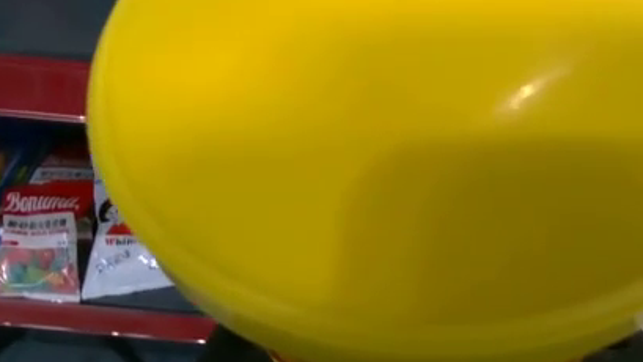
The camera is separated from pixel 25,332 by 1096 mm.
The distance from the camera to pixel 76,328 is 720 mm.
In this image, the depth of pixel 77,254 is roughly 726 mm.
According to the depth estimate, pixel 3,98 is 366 mm from the camera.
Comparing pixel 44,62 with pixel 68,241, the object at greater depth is pixel 68,241.
